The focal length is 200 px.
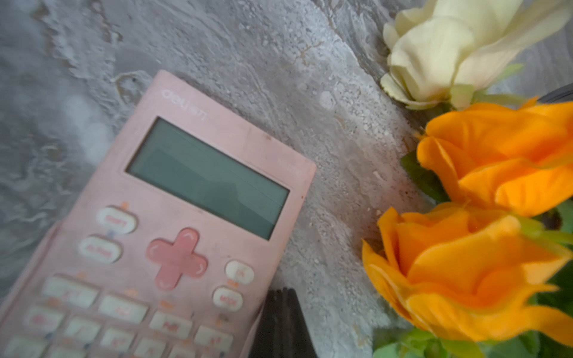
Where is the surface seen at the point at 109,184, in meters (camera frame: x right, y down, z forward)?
(-0.062, 0.001, 0.072)

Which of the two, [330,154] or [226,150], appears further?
[330,154]

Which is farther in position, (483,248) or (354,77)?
(354,77)

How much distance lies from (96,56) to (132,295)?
92mm

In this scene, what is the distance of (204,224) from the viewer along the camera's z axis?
0.258ft

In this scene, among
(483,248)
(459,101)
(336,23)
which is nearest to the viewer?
(483,248)

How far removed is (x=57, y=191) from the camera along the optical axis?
7.7cm

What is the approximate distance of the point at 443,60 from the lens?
0.097 m

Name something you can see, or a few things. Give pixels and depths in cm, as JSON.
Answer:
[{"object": "pink calculator", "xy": [173, 217], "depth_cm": 7.6}]

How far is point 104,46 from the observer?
0.280ft

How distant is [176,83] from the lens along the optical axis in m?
0.082

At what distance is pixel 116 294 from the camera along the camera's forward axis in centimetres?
6.9

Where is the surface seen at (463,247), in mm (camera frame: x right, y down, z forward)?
(68, 22, 74)

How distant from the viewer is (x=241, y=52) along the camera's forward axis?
0.103 m

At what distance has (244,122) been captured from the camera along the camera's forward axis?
8.8 cm

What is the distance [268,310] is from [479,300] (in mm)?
75

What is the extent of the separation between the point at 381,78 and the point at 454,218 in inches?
3.43

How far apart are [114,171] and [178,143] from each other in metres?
0.023
